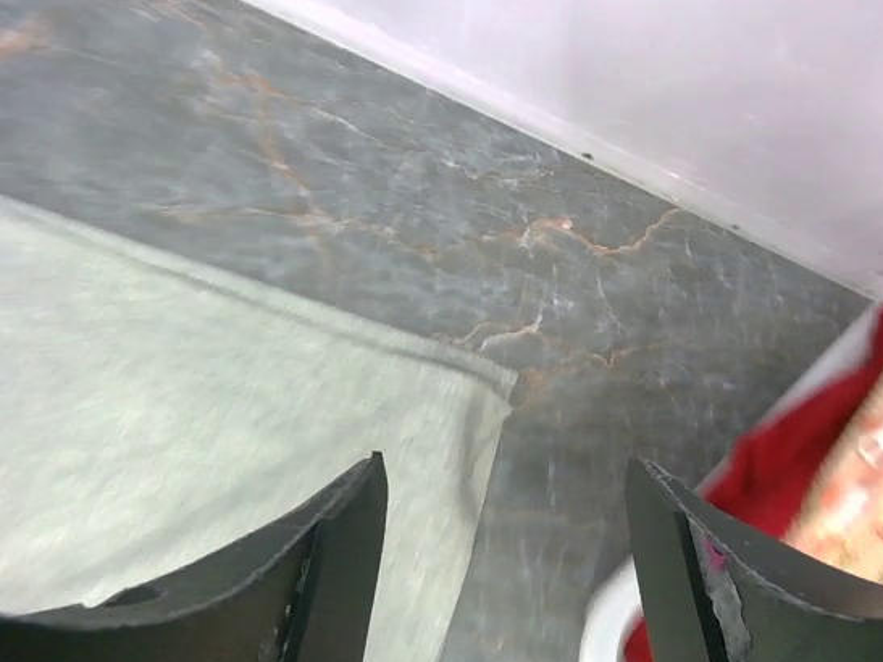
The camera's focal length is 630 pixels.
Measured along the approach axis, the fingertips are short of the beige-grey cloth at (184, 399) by 103 millimetres.
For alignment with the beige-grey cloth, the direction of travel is left.
